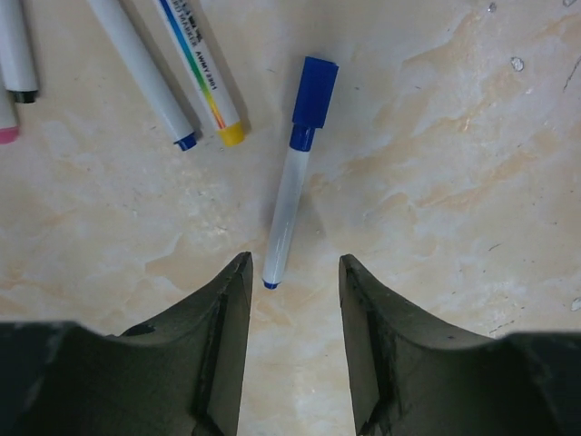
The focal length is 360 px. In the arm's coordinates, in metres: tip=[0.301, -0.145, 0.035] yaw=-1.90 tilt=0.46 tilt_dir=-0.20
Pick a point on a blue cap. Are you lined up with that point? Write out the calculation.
Blue cap: pixel (314, 91)
Spot straight below the gripper: (300, 240)
Gap right in the image ≈ 0.006 m
Gap up in the image ≈ 0.068 m
Image right, in the arm's axes = (cos(yaw), sin(yaw)) = (cos(-1.90), sin(-1.90)) = (-0.323, -0.946)
Image up, in the arm's axes = (-sin(yaw), cos(yaw)) = (0.946, -0.323)
Move = gap right × image right + gap up × image up = 0.006 × (-0.323, -0.946) + 0.068 × (0.946, -0.323) = (0.062, -0.028) m
New position = tip + move = (0.301, -0.145) + (0.062, -0.028) = (0.363, -0.173) m
Distance to move = √(0.062² + (-0.028)²) = 0.068 m
Lined up (within 0.02 m)? 0.068 ≥ 0.02, so no
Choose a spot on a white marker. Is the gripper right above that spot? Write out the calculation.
White marker: pixel (289, 204)
Spot straight below the gripper: (300, 240)
Gap right in the image ≈ -0.005 m
Gap up in the image ≈ 0.020 m
Image right, in the arm's axes = (cos(yaw), sin(yaw)) = (cos(-1.90), sin(-1.90)) = (-0.323, -0.946)
Image up, in the arm's axes = (-sin(yaw), cos(yaw)) = (0.946, -0.323)
Move = gap right × image right + gap up × image up = -0.005 × (-0.323, -0.946) + 0.020 × (0.946, -0.323) = (0.021, -0.002) m
New position = tip + move = (0.301, -0.145) + (0.021, -0.002) = (0.322, -0.147) m
Distance to move = √(0.021² + (-0.002)²) = 0.021 m
Lined up (within 0.02 m)? 0.021 ≥ 0.02, so no
